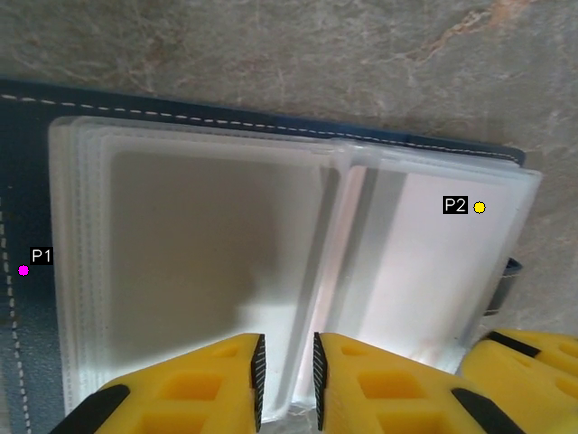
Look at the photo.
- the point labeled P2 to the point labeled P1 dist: 0.127 m
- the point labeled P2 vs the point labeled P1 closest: the point labeled P1
